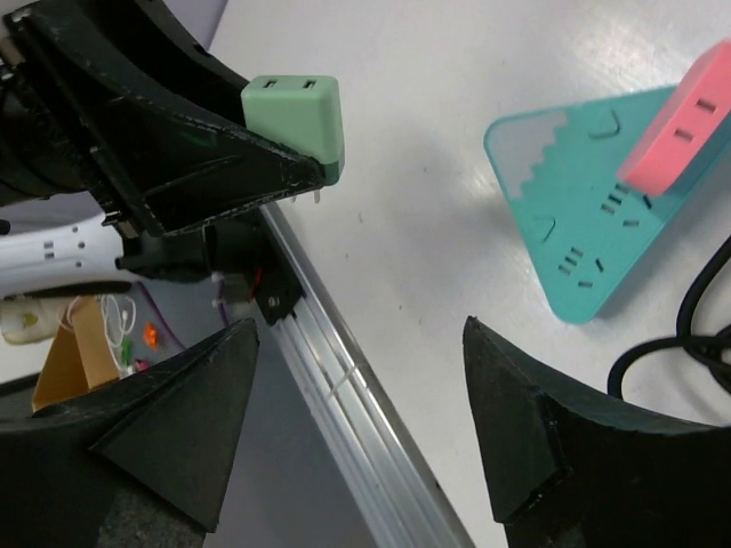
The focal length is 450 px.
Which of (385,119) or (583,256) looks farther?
(385,119)

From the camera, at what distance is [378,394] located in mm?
420

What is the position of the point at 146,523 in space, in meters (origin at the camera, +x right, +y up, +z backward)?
(-0.041, -0.045, -0.080)

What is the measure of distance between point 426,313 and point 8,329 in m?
1.52

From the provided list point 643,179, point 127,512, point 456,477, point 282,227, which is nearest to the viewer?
point 127,512

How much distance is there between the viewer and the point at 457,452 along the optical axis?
0.36m

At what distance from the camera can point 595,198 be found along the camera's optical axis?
25.2 cm

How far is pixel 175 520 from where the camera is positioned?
0.294 ft

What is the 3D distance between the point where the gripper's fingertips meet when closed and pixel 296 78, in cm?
12.0

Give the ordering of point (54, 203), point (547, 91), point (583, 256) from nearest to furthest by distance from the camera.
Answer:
point (583, 256) < point (547, 91) < point (54, 203)

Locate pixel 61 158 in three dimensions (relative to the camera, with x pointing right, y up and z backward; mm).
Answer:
(-146, 53, -207)

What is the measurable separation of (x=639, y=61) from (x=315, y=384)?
391 millimetres

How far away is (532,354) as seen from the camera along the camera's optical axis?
0.32 meters

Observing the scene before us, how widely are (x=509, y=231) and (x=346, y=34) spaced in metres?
0.26

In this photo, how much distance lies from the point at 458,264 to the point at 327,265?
0.16 metres

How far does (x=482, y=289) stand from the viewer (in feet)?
1.12

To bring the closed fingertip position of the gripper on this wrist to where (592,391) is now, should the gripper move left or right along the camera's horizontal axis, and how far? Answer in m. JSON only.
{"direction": "right", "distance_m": 0.047}

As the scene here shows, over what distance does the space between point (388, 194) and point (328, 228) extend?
87mm

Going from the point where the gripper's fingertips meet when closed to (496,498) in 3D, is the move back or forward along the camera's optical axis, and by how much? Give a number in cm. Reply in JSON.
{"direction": "back", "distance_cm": 4.2}

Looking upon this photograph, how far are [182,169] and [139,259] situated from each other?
26.3cm

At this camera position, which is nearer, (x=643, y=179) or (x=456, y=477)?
(x=643, y=179)

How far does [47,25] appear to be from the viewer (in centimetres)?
16.1

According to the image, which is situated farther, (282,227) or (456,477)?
(282,227)

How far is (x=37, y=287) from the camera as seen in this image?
433 millimetres

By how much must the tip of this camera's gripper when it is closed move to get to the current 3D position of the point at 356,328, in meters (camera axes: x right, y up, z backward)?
(-0.012, -0.036, -0.286)

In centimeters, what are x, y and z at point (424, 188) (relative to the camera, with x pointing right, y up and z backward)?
(4.2, 7.0, -37.8)

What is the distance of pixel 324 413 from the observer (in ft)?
1.52
